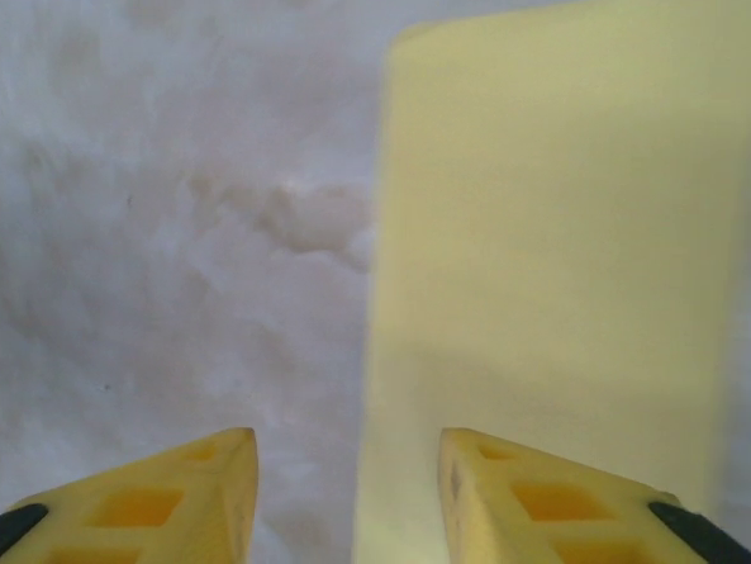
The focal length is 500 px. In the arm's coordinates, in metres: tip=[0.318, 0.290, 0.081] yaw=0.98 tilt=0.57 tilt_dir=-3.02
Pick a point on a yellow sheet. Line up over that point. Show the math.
Yellow sheet: at (566, 148)
Going straight down, the gripper lands at: (435, 366)
Error right in the picture ≈ 0.038 m
Error up in the picture ≈ 0.067 m
Picture right, in the arm's axes = (cos(yaw), sin(yaw)) = (cos(0.98), sin(0.98)) = (0.557, 0.830)
Picture up, in the arm's axes = (-sin(yaw), cos(yaw)) = (-0.830, 0.557)
Move = error right · picture right + error up · picture up = 0.038 · (0.557, 0.830) + 0.067 · (-0.830, 0.557) = (-0.034, 0.069) m
Goal = tip + move = (0.318, 0.290) + (-0.034, 0.069) = (0.284, 0.359) m
Length of the move = √((-0.034)² + 0.069²) = 0.077 m
Lined up before the move (within 0.02 m)? 0.077 ≥ 0.02, so no
